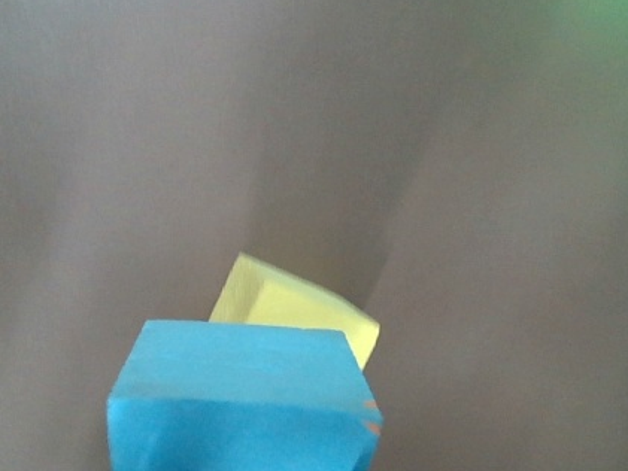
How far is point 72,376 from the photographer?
0.285 m

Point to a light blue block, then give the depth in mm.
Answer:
[239,470], 121 mm

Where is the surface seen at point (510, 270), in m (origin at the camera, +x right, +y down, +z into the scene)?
(0.117, 0.021, 0.351)

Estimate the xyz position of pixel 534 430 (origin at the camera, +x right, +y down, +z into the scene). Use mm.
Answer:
(146, 129, 383)

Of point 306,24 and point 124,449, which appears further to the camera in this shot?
point 306,24

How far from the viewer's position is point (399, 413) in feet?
1.141

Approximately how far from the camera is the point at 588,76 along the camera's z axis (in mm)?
339

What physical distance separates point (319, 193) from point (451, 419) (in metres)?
0.170

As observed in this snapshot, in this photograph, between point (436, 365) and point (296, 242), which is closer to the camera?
point (296, 242)

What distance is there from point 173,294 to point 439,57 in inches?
7.28

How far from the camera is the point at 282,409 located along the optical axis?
12.0 centimetres

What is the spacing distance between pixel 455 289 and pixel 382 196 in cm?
7.5

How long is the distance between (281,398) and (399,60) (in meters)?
0.225

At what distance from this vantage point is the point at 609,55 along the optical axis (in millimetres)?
341

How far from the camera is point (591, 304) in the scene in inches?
14.77

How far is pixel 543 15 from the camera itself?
32.3 centimetres

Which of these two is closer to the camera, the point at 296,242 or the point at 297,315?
the point at 297,315

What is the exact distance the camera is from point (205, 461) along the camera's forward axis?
0.119m
